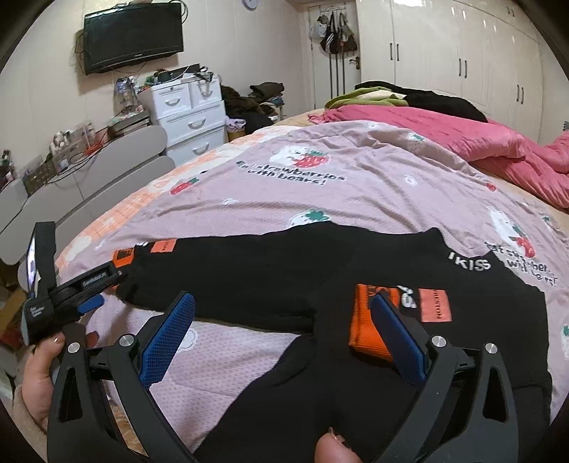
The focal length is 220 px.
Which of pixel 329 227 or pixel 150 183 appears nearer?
pixel 329 227

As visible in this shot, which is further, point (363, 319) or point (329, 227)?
point (329, 227)

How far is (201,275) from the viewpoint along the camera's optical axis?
10.18 inches

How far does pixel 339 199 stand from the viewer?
380 millimetres

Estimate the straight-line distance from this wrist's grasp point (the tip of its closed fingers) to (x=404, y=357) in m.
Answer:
0.079

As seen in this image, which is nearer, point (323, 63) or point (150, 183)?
point (150, 183)

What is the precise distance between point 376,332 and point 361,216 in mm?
206

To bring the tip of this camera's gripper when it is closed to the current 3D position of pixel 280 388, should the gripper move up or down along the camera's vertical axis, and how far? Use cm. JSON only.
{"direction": "down", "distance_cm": 9.0}

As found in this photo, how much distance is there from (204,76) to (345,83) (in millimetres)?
2229

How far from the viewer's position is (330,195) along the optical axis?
39.4cm

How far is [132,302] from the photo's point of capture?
22.9 centimetres

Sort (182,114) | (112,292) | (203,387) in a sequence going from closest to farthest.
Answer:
(203,387) < (112,292) < (182,114)

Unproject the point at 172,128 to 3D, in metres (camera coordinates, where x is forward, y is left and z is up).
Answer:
(1.128, 0.690, 0.656)

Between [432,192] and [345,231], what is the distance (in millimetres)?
283

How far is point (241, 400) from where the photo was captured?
0.133m

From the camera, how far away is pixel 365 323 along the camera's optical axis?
0.640 ft

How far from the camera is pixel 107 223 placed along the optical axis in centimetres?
40.9

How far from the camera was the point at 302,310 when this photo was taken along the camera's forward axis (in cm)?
20.7

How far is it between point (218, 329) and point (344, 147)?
1.771ft

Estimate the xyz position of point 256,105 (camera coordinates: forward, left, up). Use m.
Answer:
(1.588, 0.219, 1.068)

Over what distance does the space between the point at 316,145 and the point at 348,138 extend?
0.101 metres

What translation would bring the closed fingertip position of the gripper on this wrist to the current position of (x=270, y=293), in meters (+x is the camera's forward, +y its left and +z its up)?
(0.099, 0.015, -0.027)

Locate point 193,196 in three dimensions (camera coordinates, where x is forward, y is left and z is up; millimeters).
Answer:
(415, 183, 76)

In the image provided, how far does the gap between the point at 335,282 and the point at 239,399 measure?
157 millimetres

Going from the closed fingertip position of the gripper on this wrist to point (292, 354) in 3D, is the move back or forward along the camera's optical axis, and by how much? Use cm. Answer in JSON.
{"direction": "forward", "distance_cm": 4.5}

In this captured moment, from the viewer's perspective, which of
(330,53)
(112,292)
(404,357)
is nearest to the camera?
(404,357)

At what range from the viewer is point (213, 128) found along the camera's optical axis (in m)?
1.400
